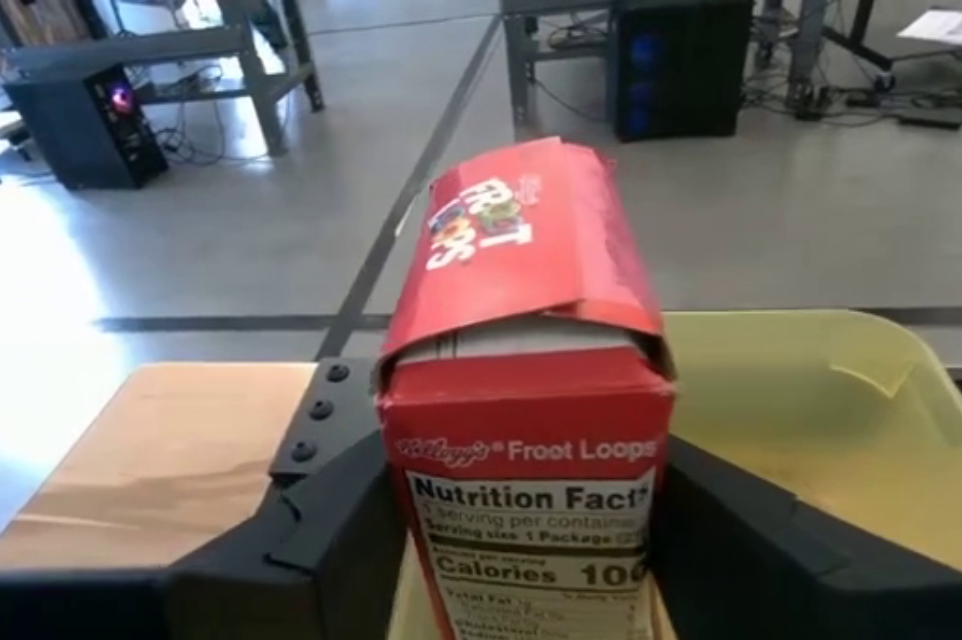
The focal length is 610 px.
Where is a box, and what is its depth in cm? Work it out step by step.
Location: (527, 374)
Edges: (378, 404), (671, 404)
Size in the image = 671 − 378 = 293 px
Physical size ≈ 3.5 cm
Distance from the camera = focal length × physical size / size in the image = 610 × 3.5 / 293 = 7.3 cm
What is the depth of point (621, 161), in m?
2.294
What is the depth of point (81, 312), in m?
1.996
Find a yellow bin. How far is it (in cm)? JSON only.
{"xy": [822, 402], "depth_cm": 17.8}
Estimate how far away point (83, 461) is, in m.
0.260
